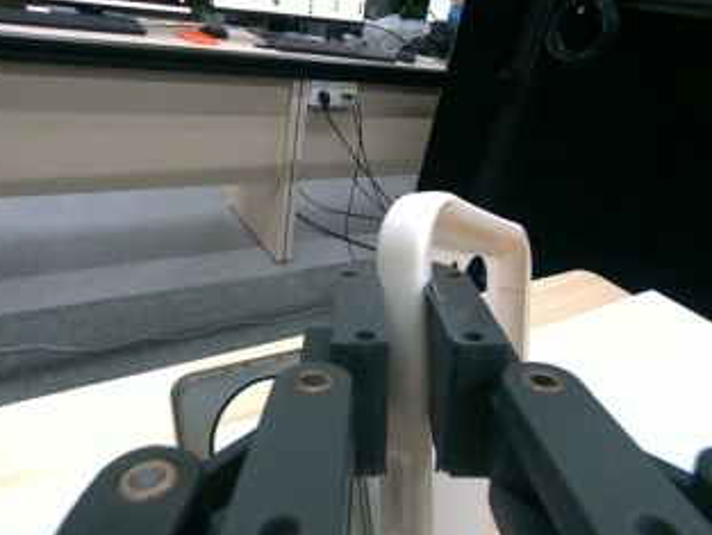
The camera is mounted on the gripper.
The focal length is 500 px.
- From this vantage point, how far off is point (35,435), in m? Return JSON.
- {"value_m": 0.352}
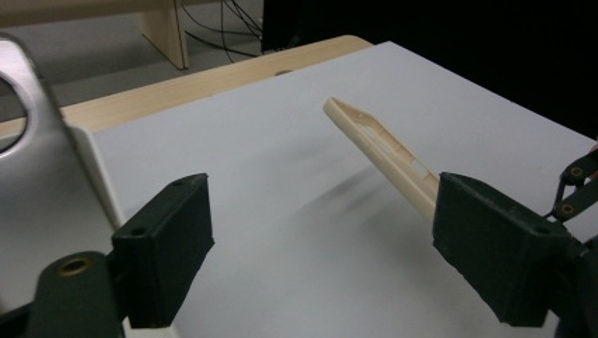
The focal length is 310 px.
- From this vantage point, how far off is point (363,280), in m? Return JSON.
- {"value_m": 0.248}
